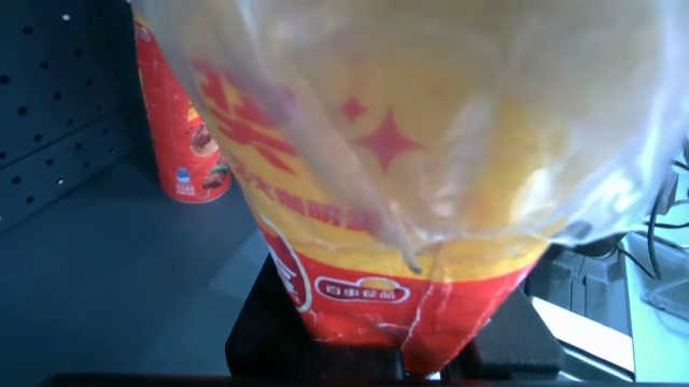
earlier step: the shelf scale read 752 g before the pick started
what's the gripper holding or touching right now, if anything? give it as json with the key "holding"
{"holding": "a shiny red and yellow package"}

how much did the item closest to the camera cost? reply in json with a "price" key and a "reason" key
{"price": null, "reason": "can't tell the price from the photo"}

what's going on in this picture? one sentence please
a gripper holds a shiny red and yellow package up close to the camera, with a red can on a dark grey shelf with perforated walls behind it.

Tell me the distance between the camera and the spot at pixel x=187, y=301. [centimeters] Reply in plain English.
Its depth is about 27.6 centimeters.

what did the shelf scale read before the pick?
752 g

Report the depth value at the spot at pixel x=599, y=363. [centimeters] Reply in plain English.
Maybe 39.4 centimeters.

